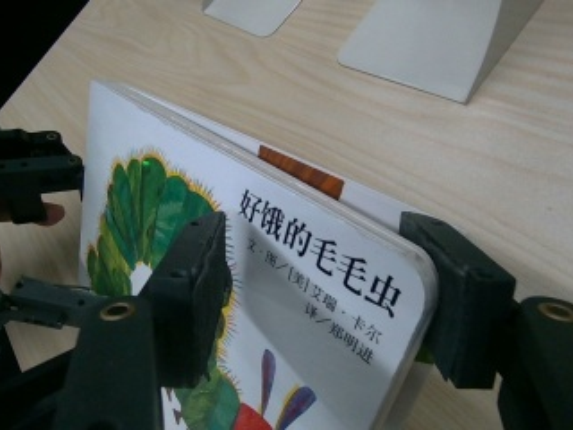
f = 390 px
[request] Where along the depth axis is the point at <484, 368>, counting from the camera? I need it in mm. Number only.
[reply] 74
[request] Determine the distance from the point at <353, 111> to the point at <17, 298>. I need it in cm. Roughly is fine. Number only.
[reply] 18
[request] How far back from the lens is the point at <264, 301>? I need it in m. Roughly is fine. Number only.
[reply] 0.10
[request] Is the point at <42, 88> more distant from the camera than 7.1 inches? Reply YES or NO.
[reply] YES
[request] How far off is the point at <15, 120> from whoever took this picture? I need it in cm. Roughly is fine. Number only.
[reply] 39
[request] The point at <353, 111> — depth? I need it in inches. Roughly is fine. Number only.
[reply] 8
